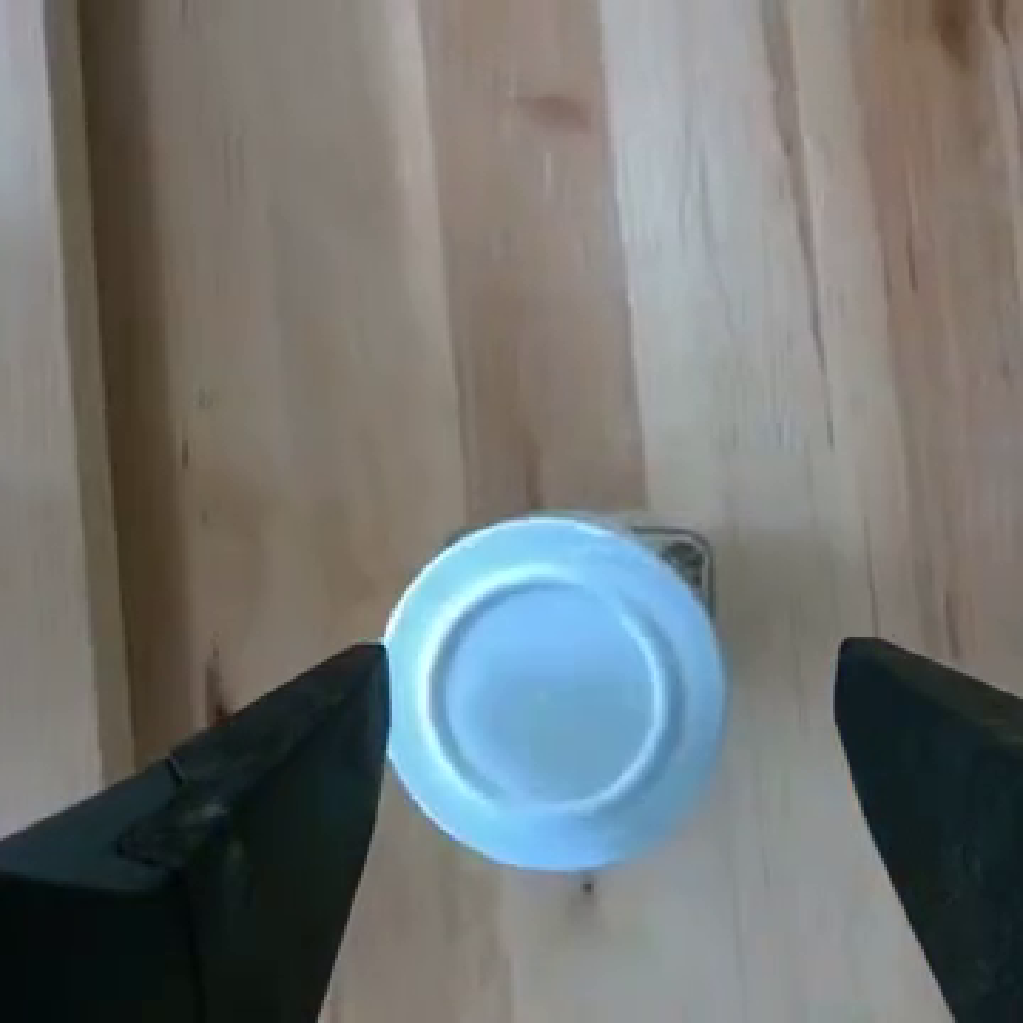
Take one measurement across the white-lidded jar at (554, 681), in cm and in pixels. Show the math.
True size ≈ 4.4 cm
Edge pixels: (554, 515), (554, 868)
Size in the image = 868 − 515 = 353 px
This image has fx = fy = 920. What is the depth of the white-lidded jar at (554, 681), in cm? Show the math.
Depth = focal length × true size / size in the image = 920 × 4.4 / 353 = 11.5 cm
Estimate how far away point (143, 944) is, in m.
0.050
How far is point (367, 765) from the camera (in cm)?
8.7
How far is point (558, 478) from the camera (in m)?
0.219
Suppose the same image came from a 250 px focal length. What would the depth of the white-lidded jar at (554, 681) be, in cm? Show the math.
Depth = focal length × true size / size in the image = 250 × 4.4 / 353 = 3.1 cm
